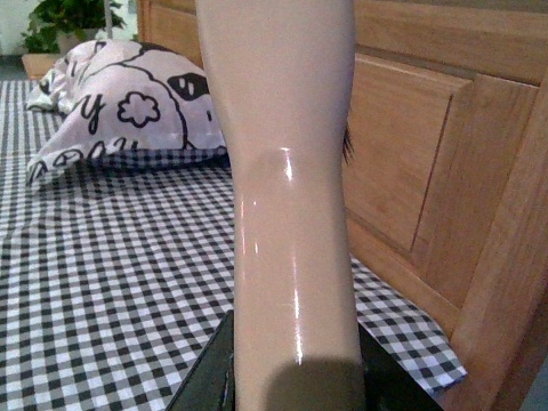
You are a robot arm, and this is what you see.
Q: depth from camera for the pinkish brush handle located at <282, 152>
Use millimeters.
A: 92 millimeters.
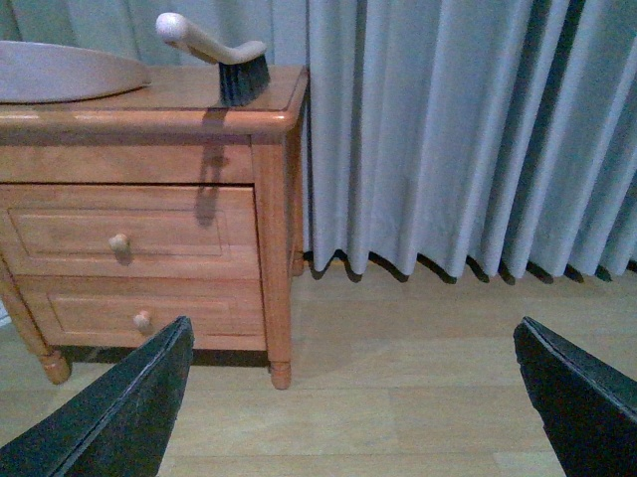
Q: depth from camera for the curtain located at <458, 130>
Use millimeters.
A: 813 millimeters.
